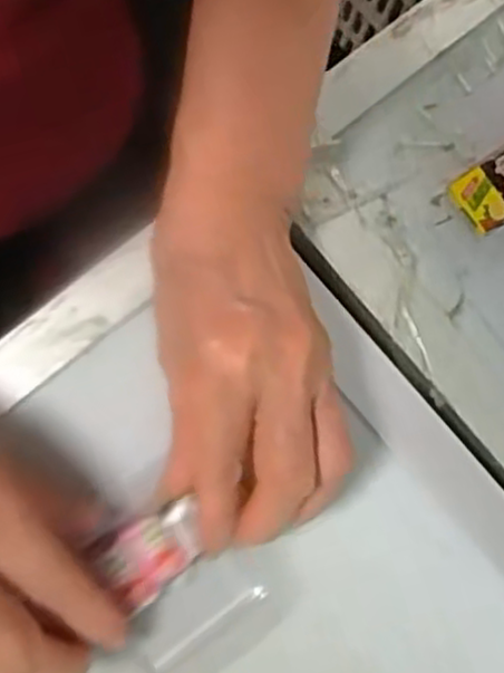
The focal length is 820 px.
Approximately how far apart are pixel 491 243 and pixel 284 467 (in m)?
0.15

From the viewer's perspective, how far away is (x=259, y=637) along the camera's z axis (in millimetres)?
308

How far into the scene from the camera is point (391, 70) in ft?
1.22

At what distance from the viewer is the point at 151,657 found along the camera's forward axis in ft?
1.00

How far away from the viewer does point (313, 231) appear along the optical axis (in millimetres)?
347

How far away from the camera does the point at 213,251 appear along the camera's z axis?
0.937ft

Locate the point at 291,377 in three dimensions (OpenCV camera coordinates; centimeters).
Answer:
(1.3, 1.4, 27.3)

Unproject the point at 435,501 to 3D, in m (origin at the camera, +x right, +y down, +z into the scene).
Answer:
(0.074, 0.067, 0.328)

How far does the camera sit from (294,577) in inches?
12.37

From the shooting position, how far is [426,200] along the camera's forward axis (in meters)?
0.36

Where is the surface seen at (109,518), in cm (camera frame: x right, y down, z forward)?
(-5.4, 6.9, 30.7)

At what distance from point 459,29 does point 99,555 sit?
278 millimetres

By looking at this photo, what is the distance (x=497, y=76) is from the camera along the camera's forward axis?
0.38m

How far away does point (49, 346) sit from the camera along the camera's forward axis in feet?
1.07

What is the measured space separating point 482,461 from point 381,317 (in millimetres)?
73
